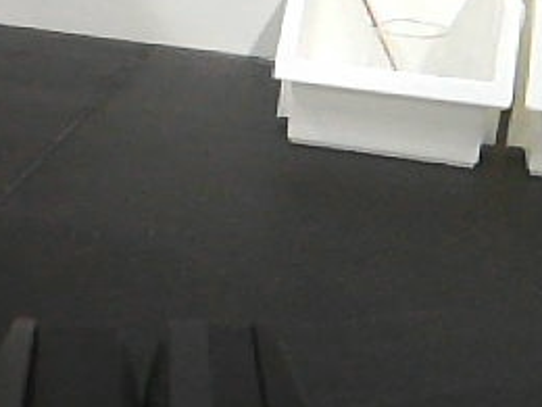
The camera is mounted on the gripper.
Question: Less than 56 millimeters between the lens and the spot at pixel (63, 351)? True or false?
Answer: False.

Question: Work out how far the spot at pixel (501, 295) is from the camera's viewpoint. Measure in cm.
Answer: 55.5 centimeters.

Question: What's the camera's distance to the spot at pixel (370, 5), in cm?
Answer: 87.6 centimeters.

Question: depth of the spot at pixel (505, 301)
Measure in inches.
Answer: 21.7 inches.

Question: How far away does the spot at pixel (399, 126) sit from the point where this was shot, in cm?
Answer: 71.9 centimeters.

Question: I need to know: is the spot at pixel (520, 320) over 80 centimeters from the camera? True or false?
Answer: False.

